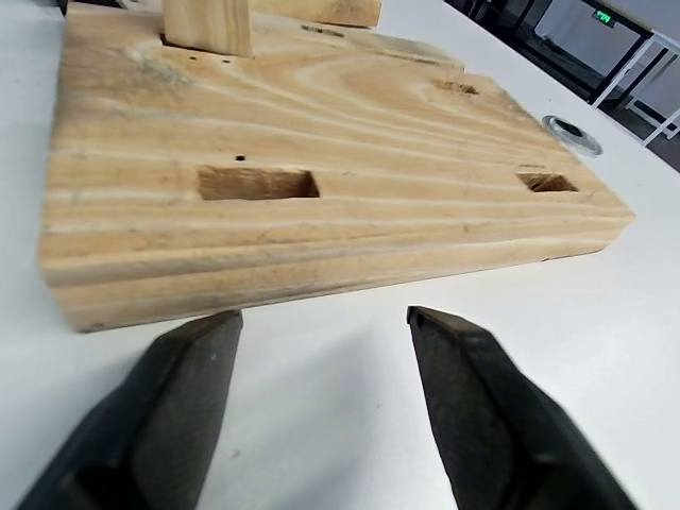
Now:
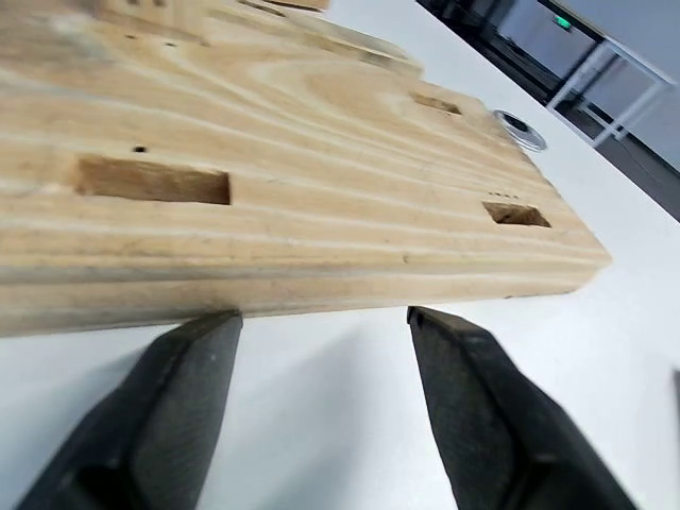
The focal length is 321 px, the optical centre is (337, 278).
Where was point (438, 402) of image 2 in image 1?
on the gripper
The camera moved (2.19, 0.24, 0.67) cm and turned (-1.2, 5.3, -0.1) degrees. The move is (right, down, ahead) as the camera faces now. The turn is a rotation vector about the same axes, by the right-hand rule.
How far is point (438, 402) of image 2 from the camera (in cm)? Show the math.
Same point in image 1: it moves with the camera, so can't triangulate
Estimated depth ≈ 7.9 cm
